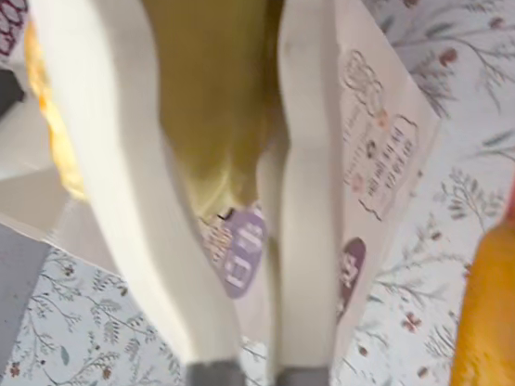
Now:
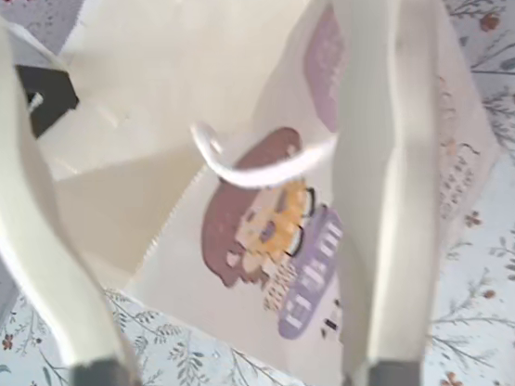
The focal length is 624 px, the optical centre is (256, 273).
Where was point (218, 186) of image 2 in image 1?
moved
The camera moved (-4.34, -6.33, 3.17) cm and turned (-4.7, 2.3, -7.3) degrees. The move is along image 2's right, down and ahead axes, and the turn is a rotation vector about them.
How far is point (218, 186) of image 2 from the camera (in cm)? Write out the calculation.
Same point in image 1: it moved, so can't triangulate
Depth by eye ≈ 24.8 cm
